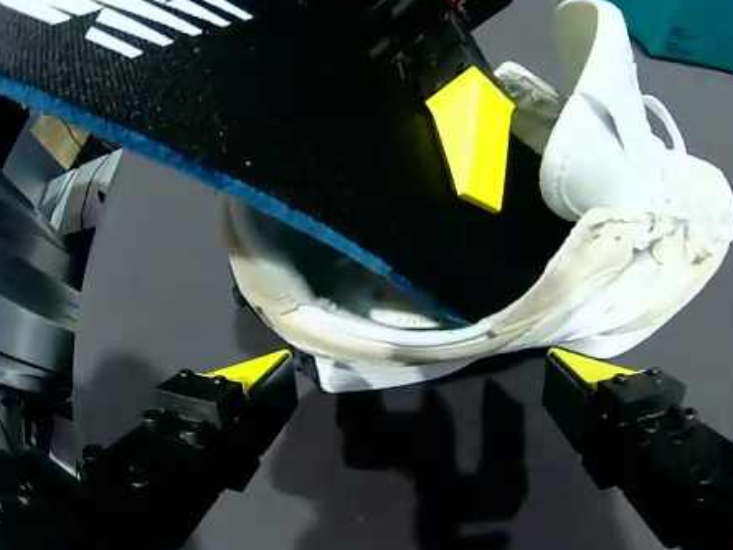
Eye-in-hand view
Checking: how far is the spot at pixel (337, 479) from my camera right now?
Answer: approximately 17.2 cm
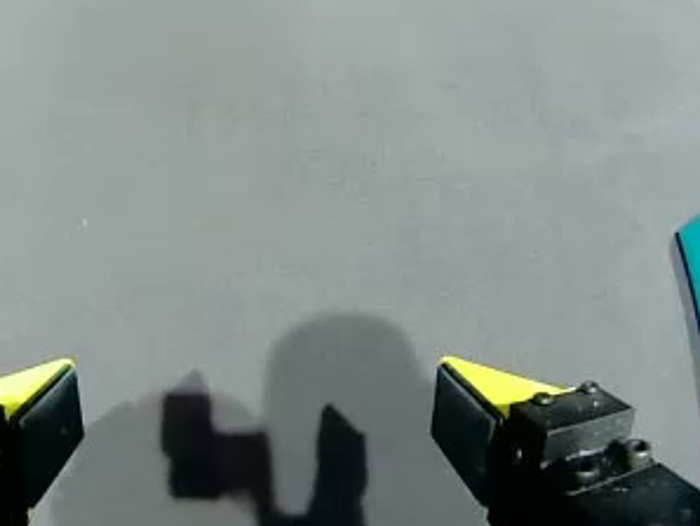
Checking: how far is the spot at pixel (238, 402) from my camera right now?
Answer: approximately 21.4 cm
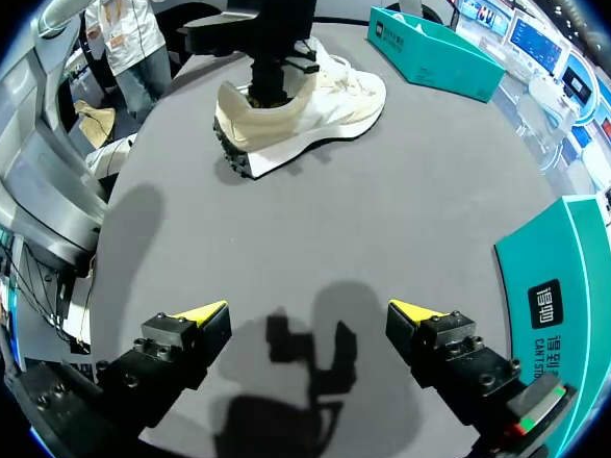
Checking: how far is the spot at pixel (286, 205) from my camera right now?
Answer: approximately 26.2 cm
